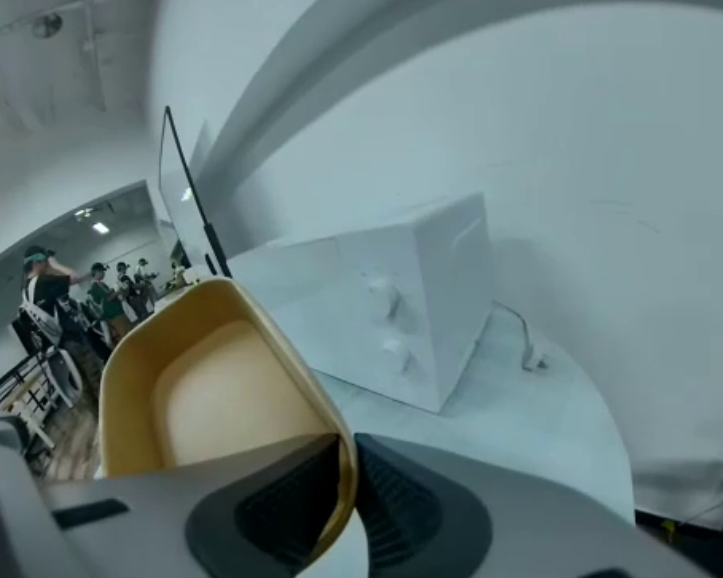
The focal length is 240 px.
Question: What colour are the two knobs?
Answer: White

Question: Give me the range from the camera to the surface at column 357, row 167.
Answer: ~0.671 m

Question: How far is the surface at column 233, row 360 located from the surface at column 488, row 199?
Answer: ~0.537 m

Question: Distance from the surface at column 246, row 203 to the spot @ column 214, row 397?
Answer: ~1.368 m

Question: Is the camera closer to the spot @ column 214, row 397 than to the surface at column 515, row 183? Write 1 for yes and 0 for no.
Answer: 1

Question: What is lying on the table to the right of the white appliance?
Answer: A power plug and cord

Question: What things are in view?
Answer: A tan tray held by a gripper, a white microwave-like appliance with two knobs, a white table, a plug on a cord, a screen, and several people in the background.

